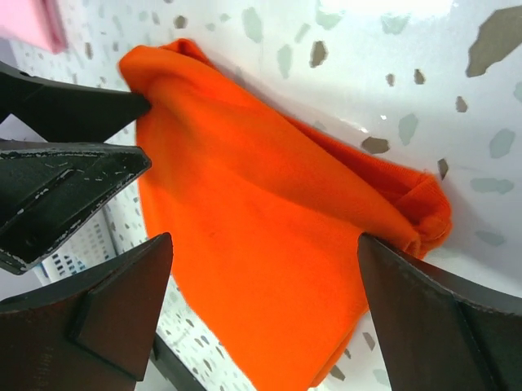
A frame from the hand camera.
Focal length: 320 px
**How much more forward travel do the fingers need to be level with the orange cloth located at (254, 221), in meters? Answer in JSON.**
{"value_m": 0.036}

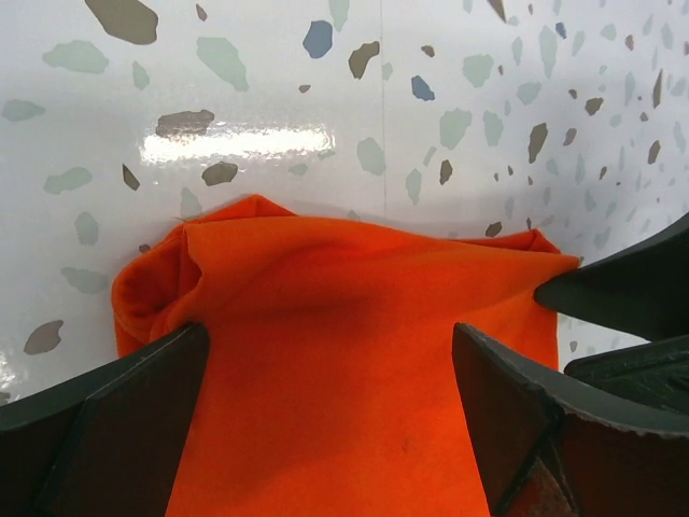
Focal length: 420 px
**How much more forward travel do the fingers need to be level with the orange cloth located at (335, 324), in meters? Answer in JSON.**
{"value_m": 0.017}

